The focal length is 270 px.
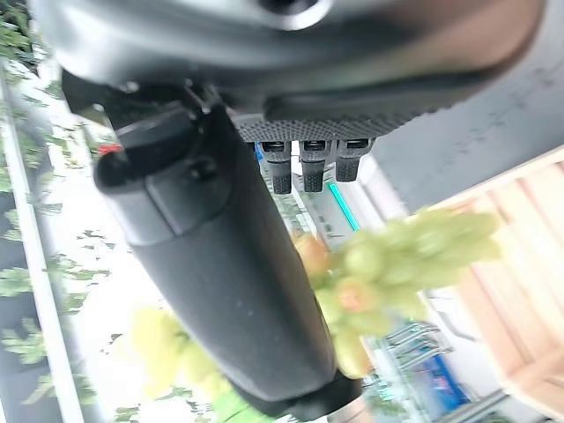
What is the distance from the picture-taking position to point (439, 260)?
159mm

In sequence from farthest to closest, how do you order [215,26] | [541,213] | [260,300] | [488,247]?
1. [541,213]
2. [488,247]
3. [260,300]
4. [215,26]

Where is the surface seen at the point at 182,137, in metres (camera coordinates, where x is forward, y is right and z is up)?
(0.055, -0.020, 0.017)

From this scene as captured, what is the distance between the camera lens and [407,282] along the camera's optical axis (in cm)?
16.1

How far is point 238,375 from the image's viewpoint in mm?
95

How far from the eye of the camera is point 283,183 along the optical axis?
189 millimetres

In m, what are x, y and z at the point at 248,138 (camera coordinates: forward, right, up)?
(0.096, -0.012, 0.030)

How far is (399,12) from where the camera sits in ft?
0.150

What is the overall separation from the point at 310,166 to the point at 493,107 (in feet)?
1.433

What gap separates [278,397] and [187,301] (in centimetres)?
6.6

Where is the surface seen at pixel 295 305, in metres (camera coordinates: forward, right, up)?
(0.087, 0.005, -0.028)

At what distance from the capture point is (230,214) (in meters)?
0.062

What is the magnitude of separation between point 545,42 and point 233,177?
467 mm

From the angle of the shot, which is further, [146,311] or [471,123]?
[471,123]

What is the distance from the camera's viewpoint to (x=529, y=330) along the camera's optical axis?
0.493 m

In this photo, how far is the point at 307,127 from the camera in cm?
9.0

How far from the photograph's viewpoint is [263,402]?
0.162 meters

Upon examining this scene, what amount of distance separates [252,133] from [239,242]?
42 millimetres

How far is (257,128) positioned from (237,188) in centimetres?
3.1

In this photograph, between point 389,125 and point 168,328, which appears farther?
point 168,328

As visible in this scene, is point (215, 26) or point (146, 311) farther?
point (146, 311)

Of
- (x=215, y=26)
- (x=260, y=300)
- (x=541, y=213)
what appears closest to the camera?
(x=215, y=26)

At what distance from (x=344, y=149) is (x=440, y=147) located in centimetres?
54.3
